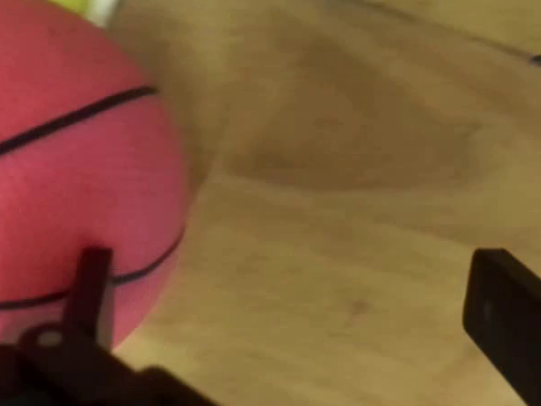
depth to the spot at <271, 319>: 27.6 centimetres
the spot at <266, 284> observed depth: 27.1 centimetres
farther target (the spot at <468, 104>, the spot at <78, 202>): the spot at <468, 104>
